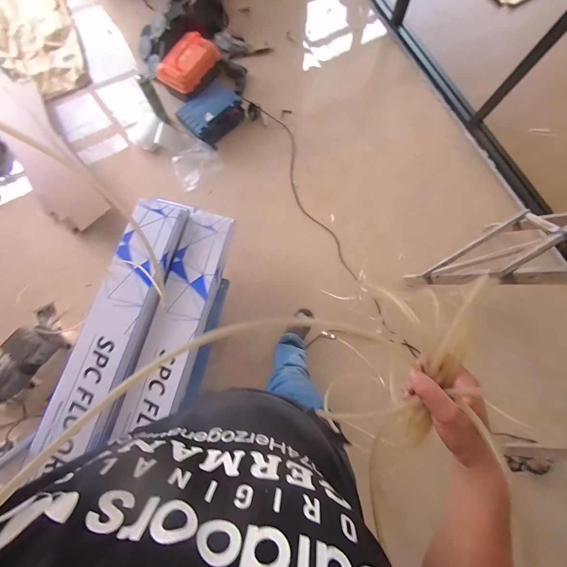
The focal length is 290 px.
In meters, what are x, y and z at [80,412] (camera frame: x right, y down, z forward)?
(-0.755, 0.479, 1.080)

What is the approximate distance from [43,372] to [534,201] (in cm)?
266.8

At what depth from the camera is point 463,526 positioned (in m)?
0.338

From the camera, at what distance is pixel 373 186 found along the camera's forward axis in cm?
170.1

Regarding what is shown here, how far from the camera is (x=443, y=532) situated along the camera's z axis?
35.3cm

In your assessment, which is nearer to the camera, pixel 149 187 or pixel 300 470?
pixel 300 470

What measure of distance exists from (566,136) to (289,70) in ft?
5.823

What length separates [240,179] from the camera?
171.3cm

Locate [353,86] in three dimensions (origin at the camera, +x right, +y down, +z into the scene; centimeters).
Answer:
(49.6, -139.2, 205.4)

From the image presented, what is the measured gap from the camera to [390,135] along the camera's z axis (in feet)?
6.449

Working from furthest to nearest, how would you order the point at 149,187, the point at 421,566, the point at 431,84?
the point at 431,84, the point at 149,187, the point at 421,566

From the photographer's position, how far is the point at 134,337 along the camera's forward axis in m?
1.133

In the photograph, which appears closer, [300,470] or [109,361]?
[300,470]

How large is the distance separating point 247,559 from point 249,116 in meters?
2.017

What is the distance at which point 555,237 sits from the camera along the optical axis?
100.6 centimetres

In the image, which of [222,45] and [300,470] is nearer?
[300,470]

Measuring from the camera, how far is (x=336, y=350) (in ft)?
4.901

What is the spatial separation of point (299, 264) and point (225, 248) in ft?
1.498

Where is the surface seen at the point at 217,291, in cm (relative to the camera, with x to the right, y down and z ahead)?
(-30.1, 3.8, 131.9)

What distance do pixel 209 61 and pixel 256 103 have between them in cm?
40.1

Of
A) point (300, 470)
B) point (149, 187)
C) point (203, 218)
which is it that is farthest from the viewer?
point (149, 187)

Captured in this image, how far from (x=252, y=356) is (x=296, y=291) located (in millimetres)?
407

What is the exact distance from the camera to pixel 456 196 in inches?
74.71
